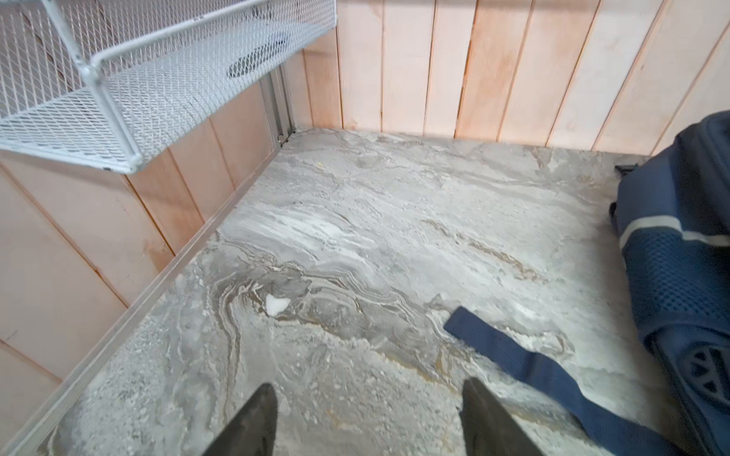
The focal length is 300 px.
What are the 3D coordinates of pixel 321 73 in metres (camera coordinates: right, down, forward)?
(-0.068, -0.227, 0.466)

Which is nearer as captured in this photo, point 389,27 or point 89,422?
point 89,422

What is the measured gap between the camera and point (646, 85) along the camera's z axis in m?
0.38

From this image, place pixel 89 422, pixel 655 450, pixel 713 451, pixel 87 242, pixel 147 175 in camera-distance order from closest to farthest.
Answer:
pixel 713 451 → pixel 655 450 → pixel 89 422 → pixel 87 242 → pixel 147 175

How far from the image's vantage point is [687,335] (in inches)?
6.73

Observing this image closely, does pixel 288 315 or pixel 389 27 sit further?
pixel 389 27

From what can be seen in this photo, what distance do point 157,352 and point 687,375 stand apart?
33.7 cm

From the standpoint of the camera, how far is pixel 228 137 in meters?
0.41

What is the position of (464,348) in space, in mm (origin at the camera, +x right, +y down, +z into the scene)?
(73, 82, 216)

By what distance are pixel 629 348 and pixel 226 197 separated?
46.0cm

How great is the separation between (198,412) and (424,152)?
0.36m

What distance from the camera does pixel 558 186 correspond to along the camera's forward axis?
349 millimetres

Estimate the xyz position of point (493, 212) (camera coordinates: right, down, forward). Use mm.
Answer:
(140, -15, 320)

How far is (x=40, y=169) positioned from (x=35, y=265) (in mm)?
68

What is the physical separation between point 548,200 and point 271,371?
322 millimetres

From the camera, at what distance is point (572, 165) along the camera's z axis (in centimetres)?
37.8

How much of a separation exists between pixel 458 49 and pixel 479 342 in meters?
0.36

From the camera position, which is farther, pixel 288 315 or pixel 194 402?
pixel 288 315

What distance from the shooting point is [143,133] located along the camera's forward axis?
0.16 m

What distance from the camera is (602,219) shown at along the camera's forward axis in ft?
1.00

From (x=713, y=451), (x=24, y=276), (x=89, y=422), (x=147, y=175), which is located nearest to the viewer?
(x=713, y=451)

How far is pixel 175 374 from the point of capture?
0.696ft

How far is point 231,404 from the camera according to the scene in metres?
0.20
